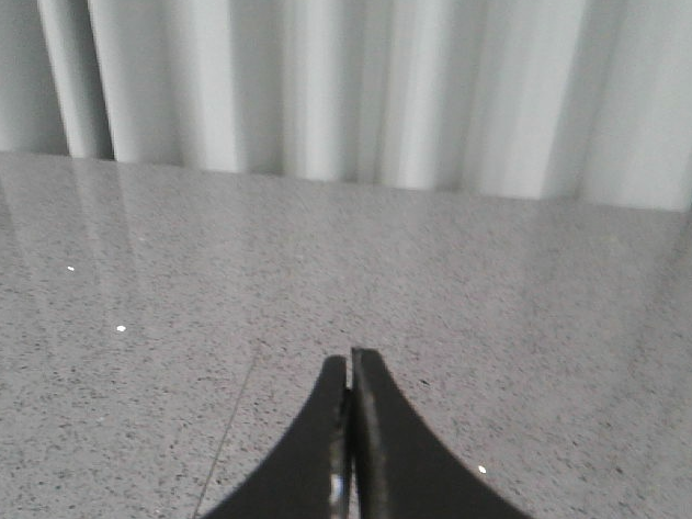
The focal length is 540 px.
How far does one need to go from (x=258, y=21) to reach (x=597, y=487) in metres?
0.571

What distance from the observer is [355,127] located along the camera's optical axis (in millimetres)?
694

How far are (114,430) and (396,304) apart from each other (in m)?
0.238

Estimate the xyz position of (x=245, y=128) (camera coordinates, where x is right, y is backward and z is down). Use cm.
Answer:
(-12.8, -68.1, -16.5)

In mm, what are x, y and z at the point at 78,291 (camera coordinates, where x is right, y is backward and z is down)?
(-226, -459, 27)

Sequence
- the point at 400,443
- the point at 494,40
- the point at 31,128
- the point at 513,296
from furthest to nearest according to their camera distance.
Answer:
the point at 31,128 > the point at 494,40 > the point at 513,296 > the point at 400,443

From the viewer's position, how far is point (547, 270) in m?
0.537

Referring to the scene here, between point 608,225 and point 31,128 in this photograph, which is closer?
point 608,225

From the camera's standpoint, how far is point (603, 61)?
24.78 inches

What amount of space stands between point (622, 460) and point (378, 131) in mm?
481

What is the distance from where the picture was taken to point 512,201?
68.6 centimetres

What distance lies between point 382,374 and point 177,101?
0.680 m

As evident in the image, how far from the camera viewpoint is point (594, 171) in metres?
0.700

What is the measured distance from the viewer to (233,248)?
53.9 cm

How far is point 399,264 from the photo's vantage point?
0.531 meters

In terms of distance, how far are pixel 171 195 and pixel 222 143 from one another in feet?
0.339

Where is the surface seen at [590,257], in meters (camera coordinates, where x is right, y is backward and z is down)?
(0.255, -0.568, -0.002)

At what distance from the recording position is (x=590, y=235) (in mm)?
613

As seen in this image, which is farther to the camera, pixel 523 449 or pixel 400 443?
pixel 523 449

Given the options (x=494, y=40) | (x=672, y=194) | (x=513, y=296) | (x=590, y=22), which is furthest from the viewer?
(x=672, y=194)

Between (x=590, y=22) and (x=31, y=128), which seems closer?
(x=590, y=22)

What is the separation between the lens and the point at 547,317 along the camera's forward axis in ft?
1.531

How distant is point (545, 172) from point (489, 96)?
4.68 inches
